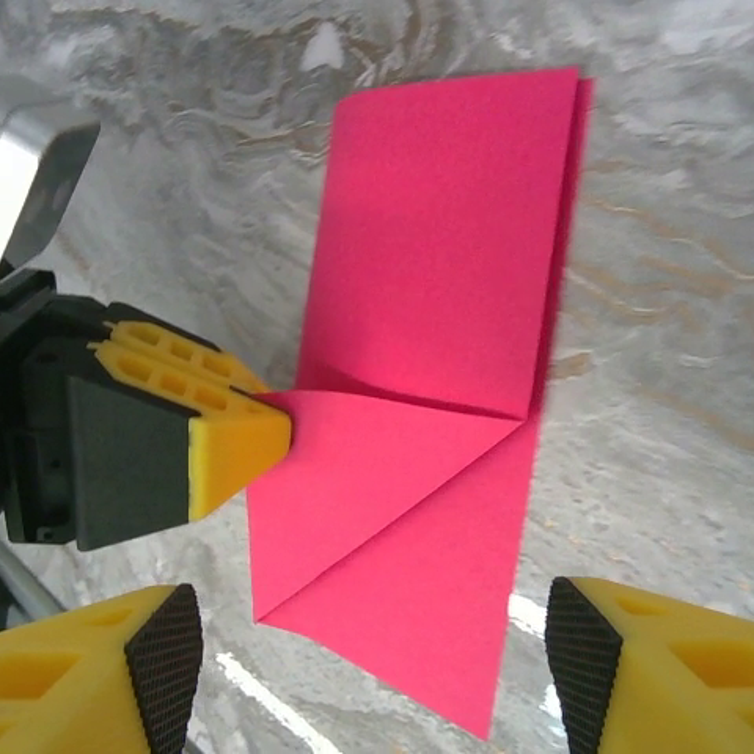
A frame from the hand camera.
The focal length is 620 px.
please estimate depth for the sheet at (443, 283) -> 19.1 centimetres
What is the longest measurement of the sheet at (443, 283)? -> 19.4 centimetres
